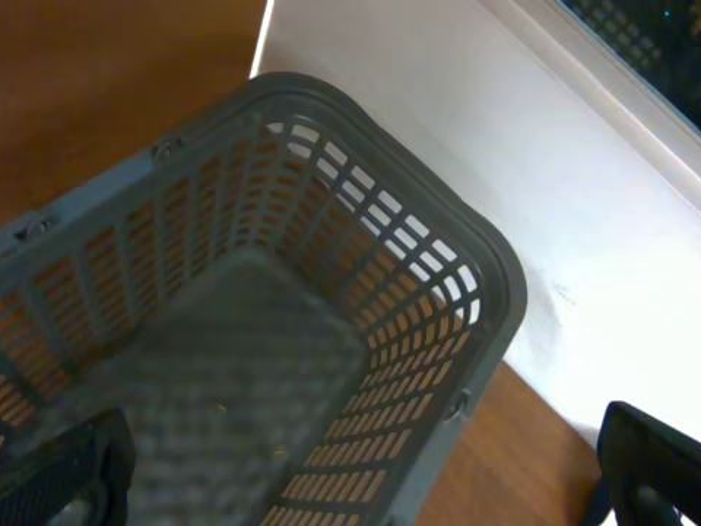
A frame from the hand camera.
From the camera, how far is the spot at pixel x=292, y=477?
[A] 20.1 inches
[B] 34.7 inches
A
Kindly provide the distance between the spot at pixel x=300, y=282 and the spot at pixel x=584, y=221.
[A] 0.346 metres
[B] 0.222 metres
A
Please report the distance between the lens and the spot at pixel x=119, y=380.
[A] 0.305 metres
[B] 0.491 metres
B
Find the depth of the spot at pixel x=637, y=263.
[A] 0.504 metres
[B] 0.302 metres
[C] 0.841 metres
A
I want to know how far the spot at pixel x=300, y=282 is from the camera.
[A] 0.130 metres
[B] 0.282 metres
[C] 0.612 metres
C
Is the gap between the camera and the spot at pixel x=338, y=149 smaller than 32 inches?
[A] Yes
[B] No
A
